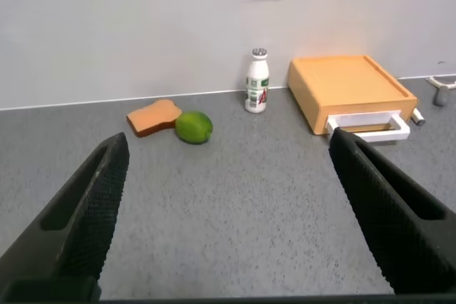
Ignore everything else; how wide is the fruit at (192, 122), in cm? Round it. 8 cm
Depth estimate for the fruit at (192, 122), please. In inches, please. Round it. 22 in
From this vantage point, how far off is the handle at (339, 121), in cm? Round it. 55 cm
